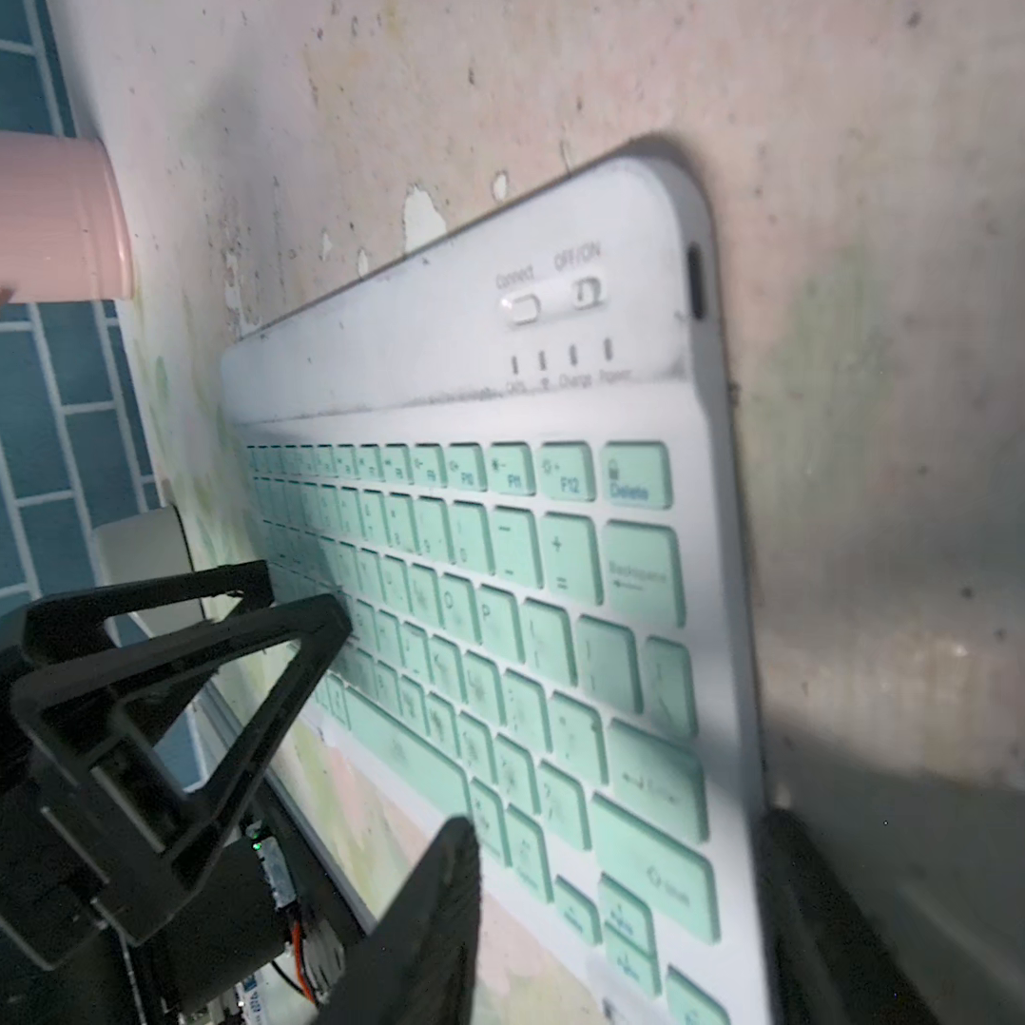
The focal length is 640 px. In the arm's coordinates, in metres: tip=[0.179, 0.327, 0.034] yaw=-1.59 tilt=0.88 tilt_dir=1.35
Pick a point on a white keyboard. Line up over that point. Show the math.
White keyboard: pixel (479, 416)
Spot straight below the gripper: (669, 793)
Gap right in the image: about -0.050 m
Gap up in the image: about 0.049 m
Image right, in the arm's axes = (cos(yaw), sin(yaw)) = (cos(-1.59), sin(-1.59)) = (-0.019, -1.000)
Image up, in the arm's axes = (-sin(yaw), cos(yaw)) = (1.000, -0.019)
Move = gap right * image right + gap up * image up = -0.050 * (-0.019, -1.000) + 0.049 * (1.000, -0.019) = (0.050, 0.049) m
Target = tip + move = (0.179, 0.327) + (0.050, 0.049) = (0.229, 0.376) m
Distance to move = sqrt(0.050^2 + 0.049^2) = 0.070 m
Lined up before moving (within 0.02 m)? 0.070 >= 0.02, so no
